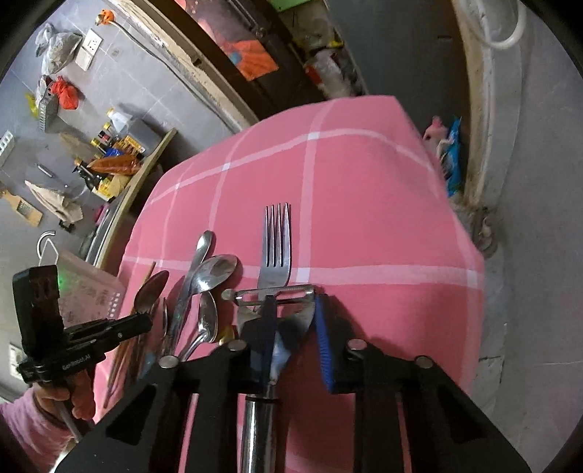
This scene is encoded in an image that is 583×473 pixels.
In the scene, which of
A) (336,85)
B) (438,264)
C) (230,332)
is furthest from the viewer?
(336,85)

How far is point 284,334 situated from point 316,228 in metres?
0.064

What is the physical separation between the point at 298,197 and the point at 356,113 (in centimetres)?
9.5

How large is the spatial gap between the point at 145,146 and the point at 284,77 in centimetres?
91.7

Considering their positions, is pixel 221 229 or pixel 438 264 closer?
pixel 438 264

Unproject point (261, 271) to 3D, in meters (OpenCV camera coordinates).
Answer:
(-0.020, 0.023, 0.146)

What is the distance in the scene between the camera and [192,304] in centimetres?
17.6

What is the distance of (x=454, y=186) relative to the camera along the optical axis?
774 mm

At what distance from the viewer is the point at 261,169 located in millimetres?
183

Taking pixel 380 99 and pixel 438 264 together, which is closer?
pixel 438 264

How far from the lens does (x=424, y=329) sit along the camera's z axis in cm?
8.0

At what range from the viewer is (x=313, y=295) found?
116 millimetres

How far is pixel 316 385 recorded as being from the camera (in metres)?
0.092

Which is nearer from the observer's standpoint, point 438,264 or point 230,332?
point 438,264

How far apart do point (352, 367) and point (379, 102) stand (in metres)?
0.221

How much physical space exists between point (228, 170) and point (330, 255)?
0.477 ft

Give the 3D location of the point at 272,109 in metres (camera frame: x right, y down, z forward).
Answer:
(-0.071, -0.468, 0.734)

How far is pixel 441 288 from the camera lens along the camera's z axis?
83mm

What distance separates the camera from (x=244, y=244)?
0.164m

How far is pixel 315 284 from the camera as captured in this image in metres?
0.120

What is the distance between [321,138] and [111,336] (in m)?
0.252

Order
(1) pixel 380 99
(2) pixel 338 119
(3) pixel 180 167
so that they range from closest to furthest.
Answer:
(2) pixel 338 119 < (1) pixel 380 99 < (3) pixel 180 167

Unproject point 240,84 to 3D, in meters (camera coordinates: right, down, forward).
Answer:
(-0.162, -0.488, 0.586)
